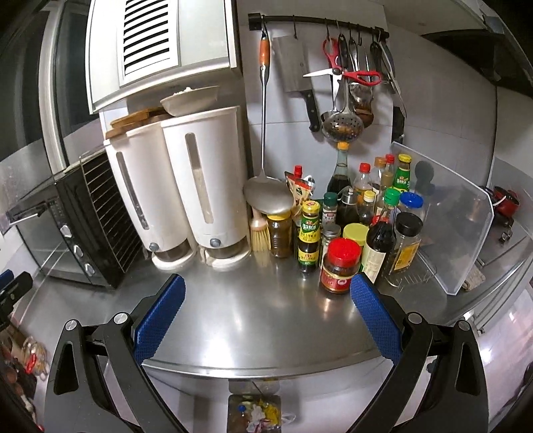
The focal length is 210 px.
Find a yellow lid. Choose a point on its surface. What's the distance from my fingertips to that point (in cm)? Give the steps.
Where the fingertips would meet: pixel (267, 275), depth ≈ 12.9 cm
Yellow lid: pixel (285, 215), depth ≈ 49.1 cm
Forward = object depth - fingertip depth = 49.1 - 12.9 = 36.2 cm
Right of the fingertips ≈ 4.8 cm
Down from the fingertips ≈ -4.4 cm
Total distance = √(forward² + right² + down²) = √(36.2² + 4.8² + (-4.4)²) = 36.8 cm
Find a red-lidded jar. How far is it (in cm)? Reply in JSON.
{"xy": [341, 263], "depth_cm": 38.0}
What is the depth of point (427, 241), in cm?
44.4
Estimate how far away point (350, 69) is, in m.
0.382
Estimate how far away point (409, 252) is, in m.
0.360
